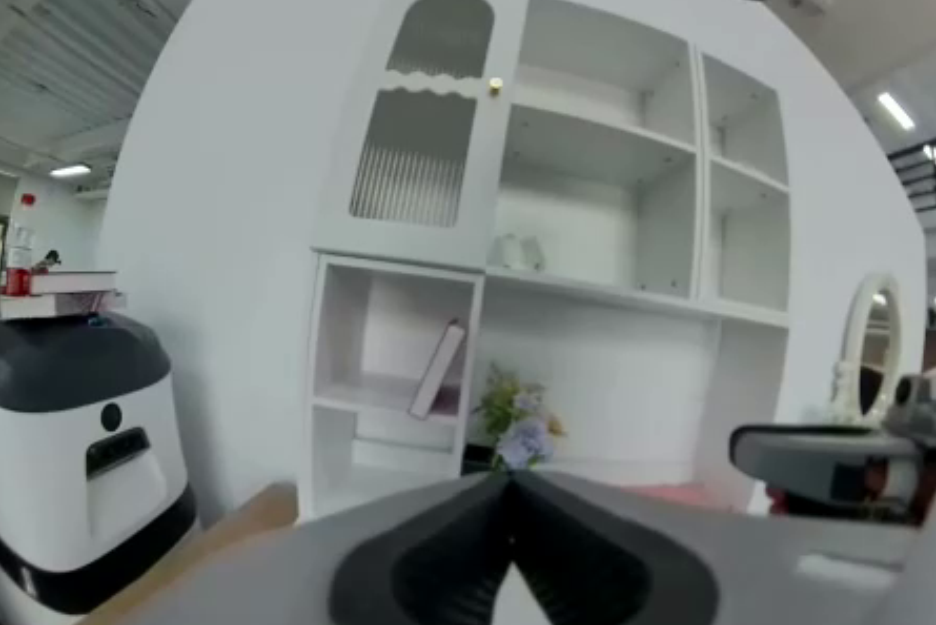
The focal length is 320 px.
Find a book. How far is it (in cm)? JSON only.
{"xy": [455, 333], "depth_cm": 48.2}
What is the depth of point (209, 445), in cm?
70.8
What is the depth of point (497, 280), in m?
0.575
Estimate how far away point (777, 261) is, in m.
0.616
